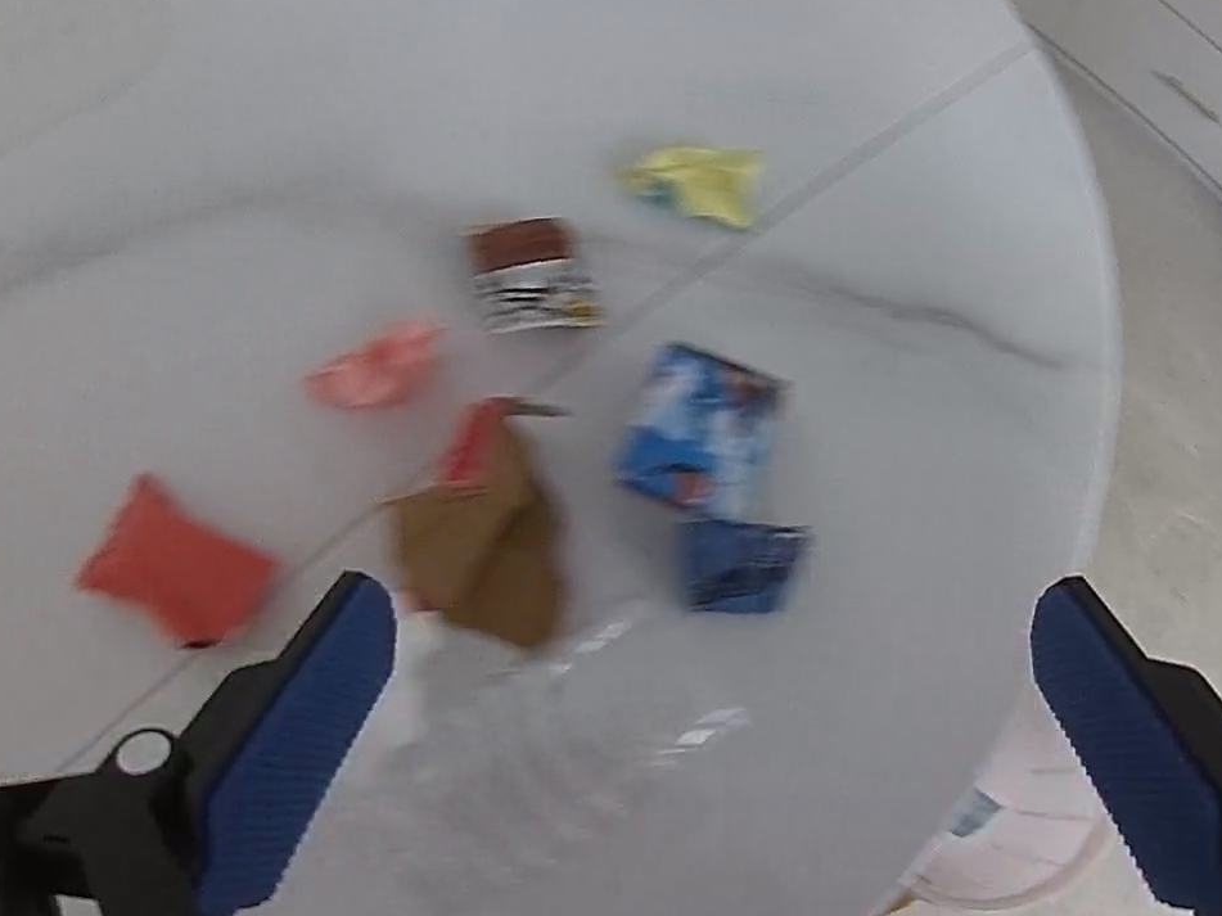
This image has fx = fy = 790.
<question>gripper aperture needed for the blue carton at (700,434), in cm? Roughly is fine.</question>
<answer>5cm</answer>
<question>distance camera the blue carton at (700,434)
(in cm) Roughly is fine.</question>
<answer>29cm</answer>
